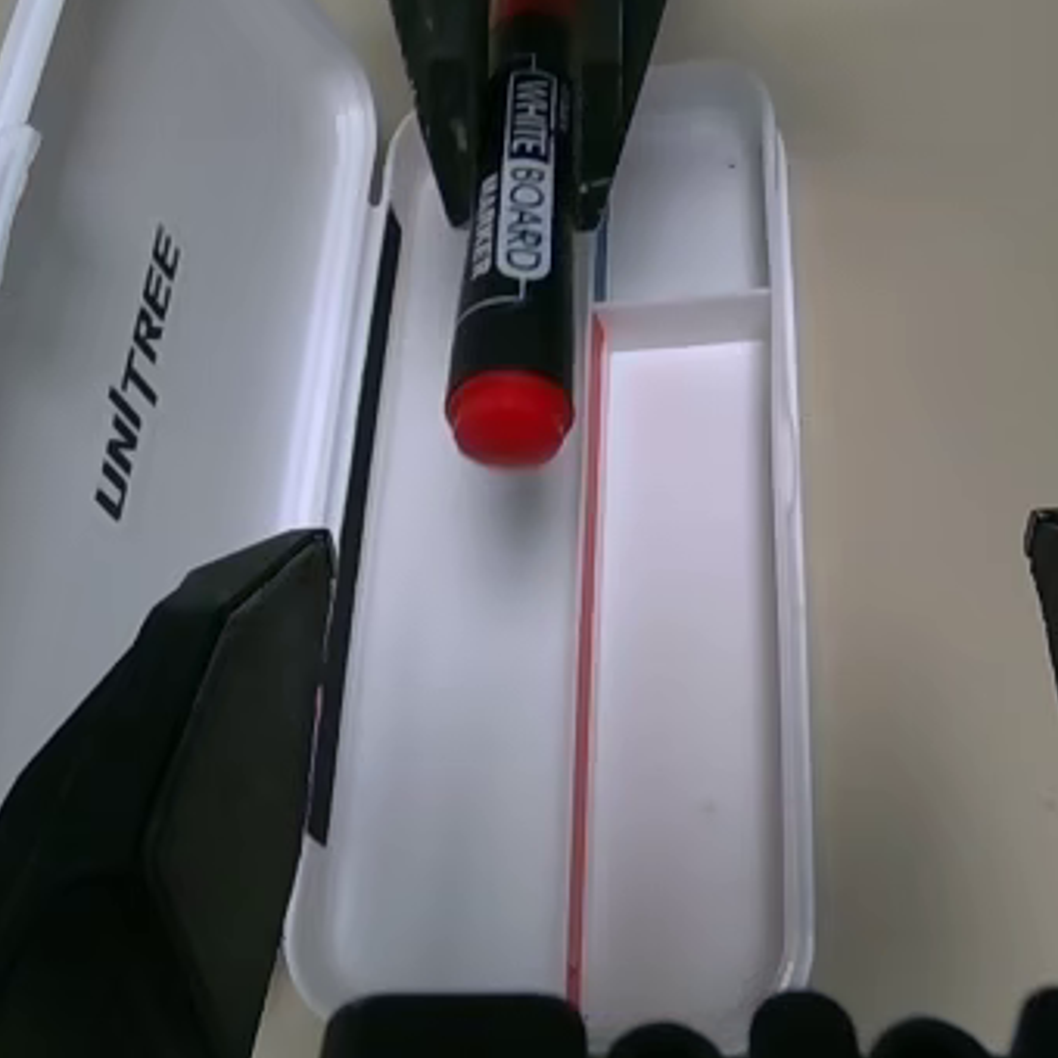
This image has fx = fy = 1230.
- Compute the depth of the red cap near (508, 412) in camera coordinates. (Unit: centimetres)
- About 18.4cm.
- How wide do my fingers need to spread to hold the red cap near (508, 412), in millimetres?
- About 18mm.
